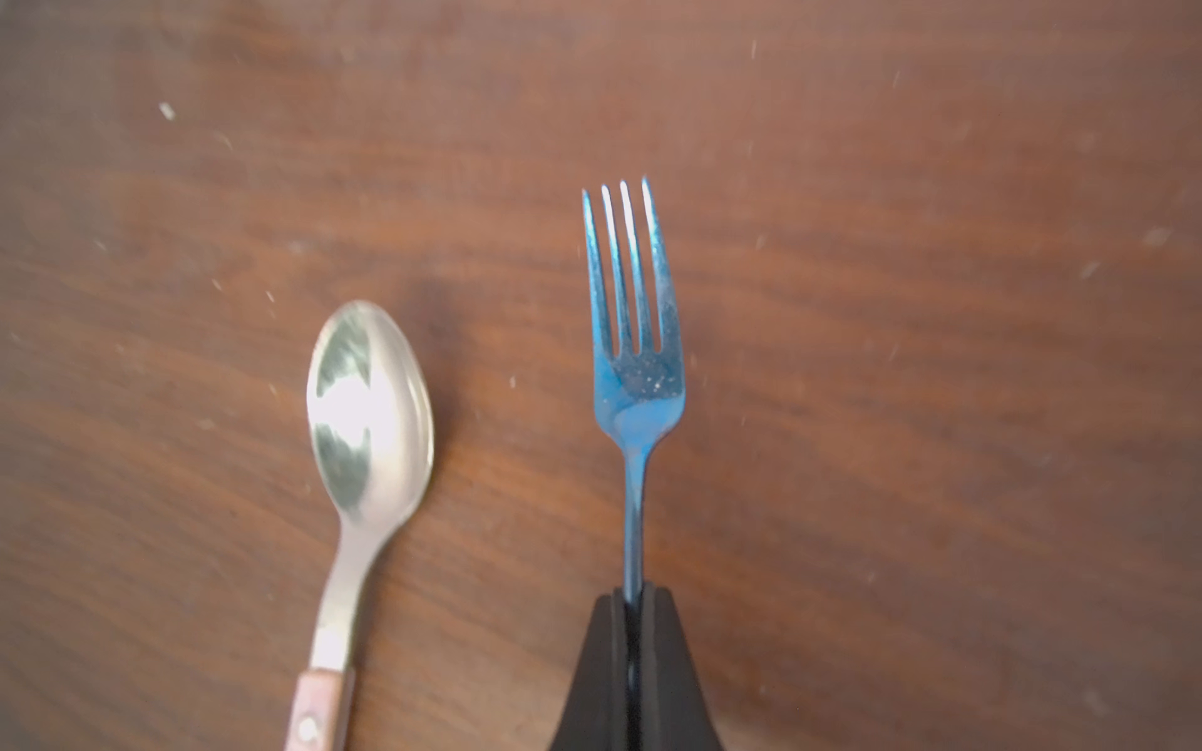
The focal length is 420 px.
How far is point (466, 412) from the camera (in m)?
0.14
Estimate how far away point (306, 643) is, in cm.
12.6
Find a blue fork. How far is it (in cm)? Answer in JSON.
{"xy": [636, 379], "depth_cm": 10.4}
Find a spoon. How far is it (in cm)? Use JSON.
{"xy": [365, 395], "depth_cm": 11.5}
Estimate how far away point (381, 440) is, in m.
0.12
